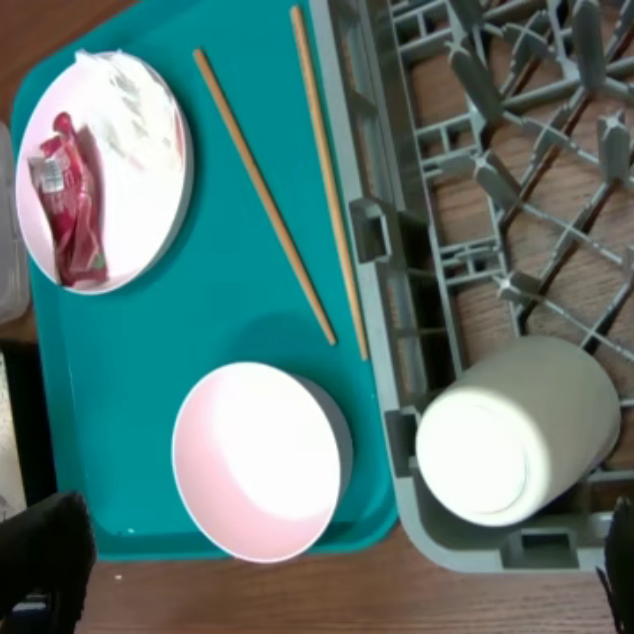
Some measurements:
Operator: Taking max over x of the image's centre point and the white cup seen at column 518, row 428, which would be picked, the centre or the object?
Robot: the object
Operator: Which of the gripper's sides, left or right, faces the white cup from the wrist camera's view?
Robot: right
